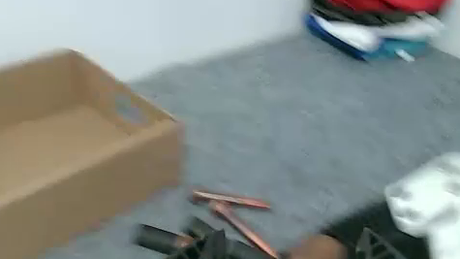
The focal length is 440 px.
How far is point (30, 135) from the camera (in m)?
0.46
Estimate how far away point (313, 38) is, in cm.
72.2
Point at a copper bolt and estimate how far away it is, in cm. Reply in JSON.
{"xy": [221, 209], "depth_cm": 38.8}
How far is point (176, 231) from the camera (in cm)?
38.0
